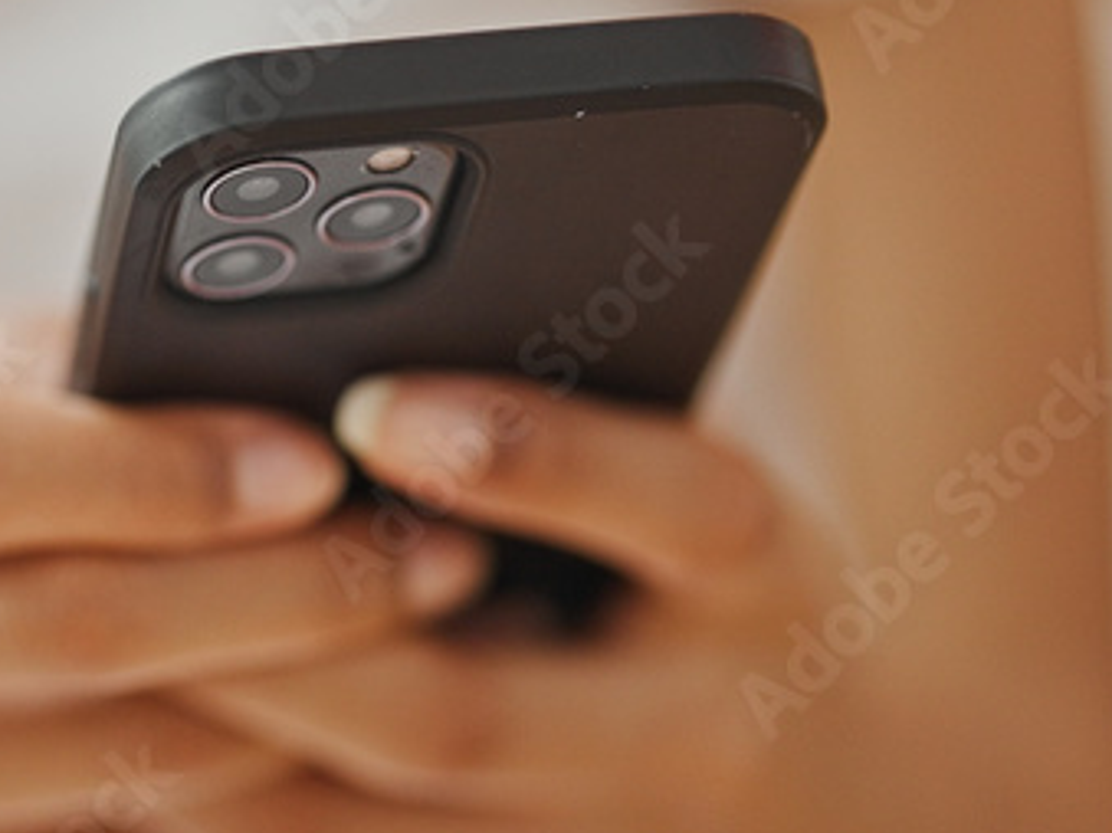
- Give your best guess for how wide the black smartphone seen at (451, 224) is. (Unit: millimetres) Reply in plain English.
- About 76 millimetres across.
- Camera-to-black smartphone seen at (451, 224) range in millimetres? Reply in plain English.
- 381 millimetres from the camera.
